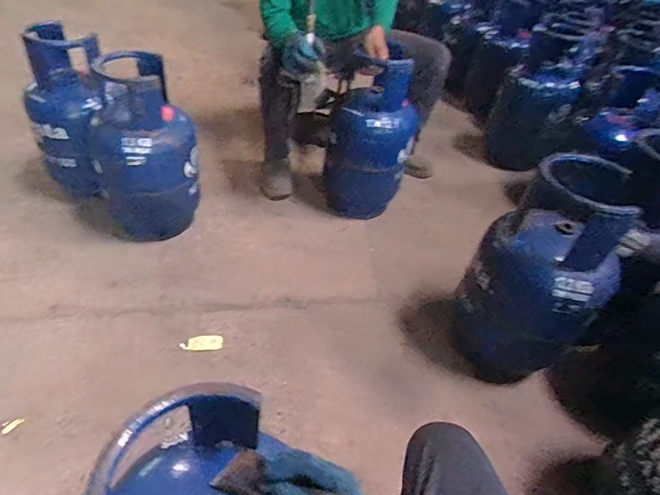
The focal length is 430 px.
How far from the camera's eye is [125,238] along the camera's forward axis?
1.420 metres

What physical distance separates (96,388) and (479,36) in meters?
2.618

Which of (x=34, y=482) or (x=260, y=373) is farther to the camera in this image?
(x=260, y=373)

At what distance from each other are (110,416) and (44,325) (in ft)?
1.023

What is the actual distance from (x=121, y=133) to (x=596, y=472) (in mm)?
1486

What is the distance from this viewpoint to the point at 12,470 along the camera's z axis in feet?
2.788

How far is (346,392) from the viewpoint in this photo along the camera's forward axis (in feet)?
3.663

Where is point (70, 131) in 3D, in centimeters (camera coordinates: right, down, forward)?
(-79.8, -35.7, 127.9)

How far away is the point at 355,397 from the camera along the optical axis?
1.110 metres

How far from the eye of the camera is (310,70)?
4.093 ft

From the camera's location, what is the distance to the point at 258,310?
4.067 ft

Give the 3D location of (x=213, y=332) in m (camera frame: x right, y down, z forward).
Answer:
(-0.320, 0.234, 1.166)

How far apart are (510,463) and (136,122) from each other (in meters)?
1.278

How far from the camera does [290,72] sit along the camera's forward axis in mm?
1268

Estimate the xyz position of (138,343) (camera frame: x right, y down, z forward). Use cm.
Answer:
(-51.1, 25.6, 111.8)

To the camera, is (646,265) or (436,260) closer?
(646,265)

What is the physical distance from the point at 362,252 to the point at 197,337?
67.0 centimetres

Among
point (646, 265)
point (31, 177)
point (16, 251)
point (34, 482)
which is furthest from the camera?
point (31, 177)

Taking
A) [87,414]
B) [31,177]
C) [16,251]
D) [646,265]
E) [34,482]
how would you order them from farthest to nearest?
1. [31,177]
2. [16,251]
3. [646,265]
4. [87,414]
5. [34,482]

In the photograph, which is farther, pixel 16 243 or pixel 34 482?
pixel 16 243

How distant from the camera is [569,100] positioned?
5.989ft

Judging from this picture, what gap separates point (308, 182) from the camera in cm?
175.4

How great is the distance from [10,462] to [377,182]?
130.3cm
